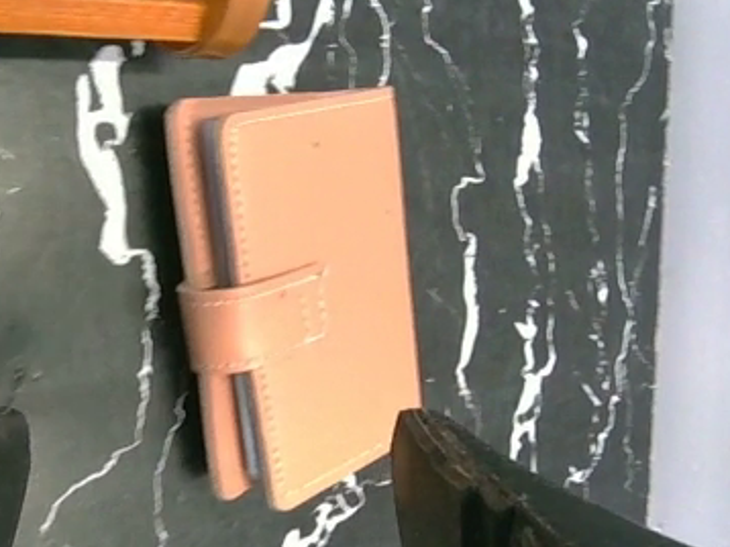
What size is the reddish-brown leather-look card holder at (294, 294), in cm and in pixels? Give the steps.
Actual span ≈ 10.6 cm
Opposite edges: (278, 96), (312, 497)
Span in pixels = √((312 − 278)² + (497 − 96)²) = 402 px
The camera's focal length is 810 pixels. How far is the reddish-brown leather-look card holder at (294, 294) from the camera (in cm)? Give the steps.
Depth = focal length × actual span ÷ span in pixels = 810 × 10.6 ÷ 402 = 21.4 cm
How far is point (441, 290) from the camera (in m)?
0.28
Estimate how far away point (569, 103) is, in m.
0.32
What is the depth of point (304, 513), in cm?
25.1
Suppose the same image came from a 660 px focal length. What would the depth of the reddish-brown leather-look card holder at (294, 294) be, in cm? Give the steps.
Depth = focal length × actual span ÷ span in pixels = 660 × 10.6 ÷ 402 = 17.4 cm
